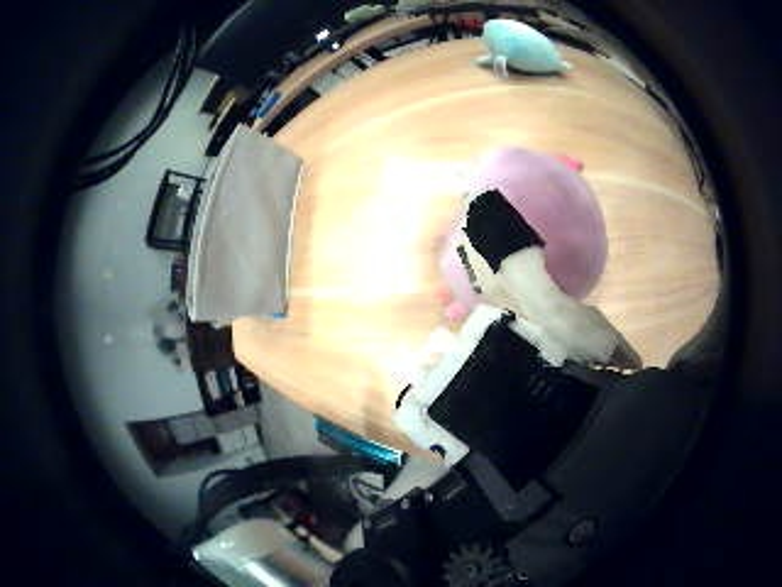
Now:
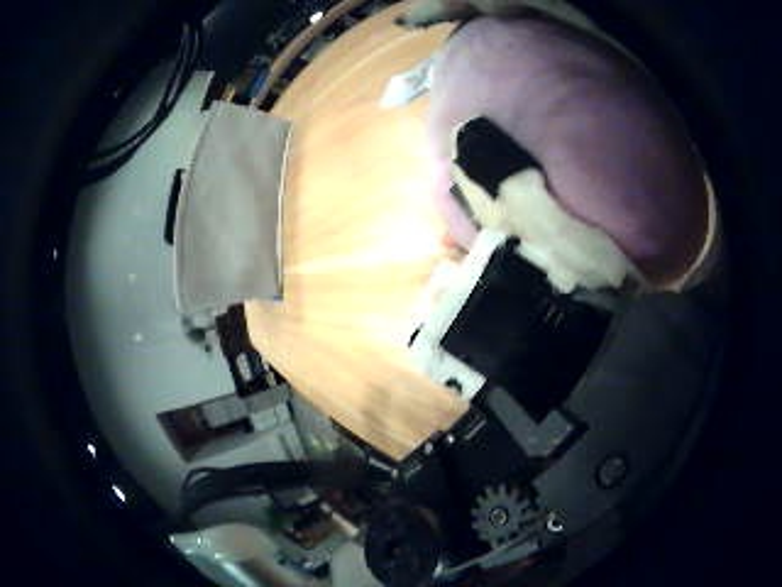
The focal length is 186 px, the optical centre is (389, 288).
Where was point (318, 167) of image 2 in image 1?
[334, 211]
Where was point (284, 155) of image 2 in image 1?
[296, 188]
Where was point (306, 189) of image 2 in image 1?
[321, 227]
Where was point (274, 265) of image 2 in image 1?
[282, 287]
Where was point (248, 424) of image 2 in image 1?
[215, 444]
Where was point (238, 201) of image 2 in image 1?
[256, 226]
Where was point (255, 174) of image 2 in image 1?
[271, 204]
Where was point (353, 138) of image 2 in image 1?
[367, 195]
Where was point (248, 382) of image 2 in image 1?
[215, 401]
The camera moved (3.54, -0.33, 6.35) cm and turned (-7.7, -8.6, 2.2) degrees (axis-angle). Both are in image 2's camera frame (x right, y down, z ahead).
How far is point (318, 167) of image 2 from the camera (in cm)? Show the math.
Same point in image 1: (334, 211)
Lens distortion: too large to triangulate
Depth by eye ≈ 19.2 cm
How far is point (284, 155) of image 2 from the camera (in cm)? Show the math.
Same point in image 1: (296, 188)
Lens distortion: too large to triangulate
Depth by eye ≈ 24.7 cm
